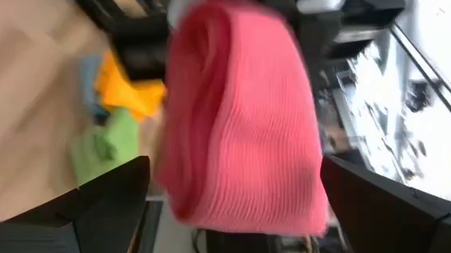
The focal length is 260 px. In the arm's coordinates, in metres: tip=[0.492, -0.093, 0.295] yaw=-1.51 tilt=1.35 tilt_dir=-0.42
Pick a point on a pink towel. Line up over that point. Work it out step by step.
Pink towel: pixel (236, 113)
Spot straight below the gripper: (240, 164)
Offset right in the picture ≈ -0.021 m
Offset up in the picture ≈ 0.009 m
Picture right, in the arm's axes = (cos(yaw), sin(yaw)) = (cos(-1.51), sin(-1.51)) = (0.061, -0.998)
Picture up, in the arm's axes = (-sin(yaw), cos(yaw)) = (0.998, 0.061)
Move = offset right × picture right + offset up × picture up = -0.021 × (0.061, -0.998) + 0.009 × (0.998, 0.061) = (0.008, 0.022) m
Goal = tip + move = (0.492, -0.093) + (0.008, 0.022) = (0.500, -0.071) m
Distance to move = √(0.008² + 0.022²) = 0.023 m
Lined up before the move (within 0.02 m)? 0.023 ≥ 0.02, so no
